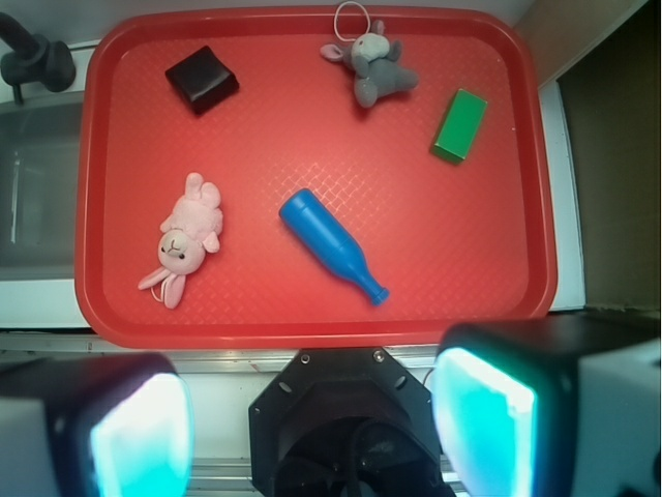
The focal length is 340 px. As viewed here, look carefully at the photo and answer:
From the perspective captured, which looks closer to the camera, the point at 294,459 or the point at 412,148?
the point at 294,459

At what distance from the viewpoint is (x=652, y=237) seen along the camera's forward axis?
0.795 feet

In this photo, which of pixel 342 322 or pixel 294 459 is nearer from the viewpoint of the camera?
pixel 294 459

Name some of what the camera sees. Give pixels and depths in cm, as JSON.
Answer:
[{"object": "red plastic tray", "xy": [497, 269], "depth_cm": 30.1}]

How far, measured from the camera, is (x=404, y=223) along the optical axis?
11.97 inches

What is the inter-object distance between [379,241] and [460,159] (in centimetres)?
10.5

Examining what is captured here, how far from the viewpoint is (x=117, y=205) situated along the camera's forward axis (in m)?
0.301

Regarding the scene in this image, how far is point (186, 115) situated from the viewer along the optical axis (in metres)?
0.309

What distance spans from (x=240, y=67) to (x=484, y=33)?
239mm

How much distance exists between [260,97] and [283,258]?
150 millimetres

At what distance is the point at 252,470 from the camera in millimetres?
269

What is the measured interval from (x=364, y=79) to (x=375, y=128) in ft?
0.143

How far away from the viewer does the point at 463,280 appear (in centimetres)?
30.0

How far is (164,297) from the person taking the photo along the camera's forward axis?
0.284 metres

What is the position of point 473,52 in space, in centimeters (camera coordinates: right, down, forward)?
(15.5, -19.6, 31.9)

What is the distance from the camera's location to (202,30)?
0.310m

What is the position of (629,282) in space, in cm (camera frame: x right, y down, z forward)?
(26.6, 2.4, 26.5)
